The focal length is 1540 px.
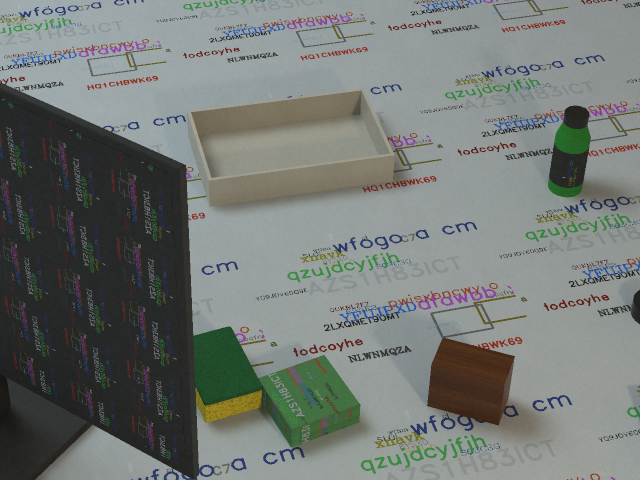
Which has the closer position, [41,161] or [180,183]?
[180,183]

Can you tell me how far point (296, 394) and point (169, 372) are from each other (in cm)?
28.9

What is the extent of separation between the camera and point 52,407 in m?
1.614

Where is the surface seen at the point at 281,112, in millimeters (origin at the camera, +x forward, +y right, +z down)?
(1995, -50, -165)

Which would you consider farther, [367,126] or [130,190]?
[367,126]

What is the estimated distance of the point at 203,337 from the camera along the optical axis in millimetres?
1666

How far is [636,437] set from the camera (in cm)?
161.5

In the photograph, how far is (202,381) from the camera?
5.303ft

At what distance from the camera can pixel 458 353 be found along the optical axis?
161.0 centimetres

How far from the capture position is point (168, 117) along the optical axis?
201.8 centimetres

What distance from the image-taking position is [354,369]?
1680 millimetres

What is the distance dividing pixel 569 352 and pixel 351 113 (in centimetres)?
49.0

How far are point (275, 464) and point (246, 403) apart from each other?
0.079 meters

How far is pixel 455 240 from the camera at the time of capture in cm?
184.6

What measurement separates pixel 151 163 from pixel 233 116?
788 millimetres

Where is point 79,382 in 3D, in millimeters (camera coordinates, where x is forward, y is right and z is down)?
(1441, -225, 133)

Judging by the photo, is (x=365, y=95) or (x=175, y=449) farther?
(x=365, y=95)
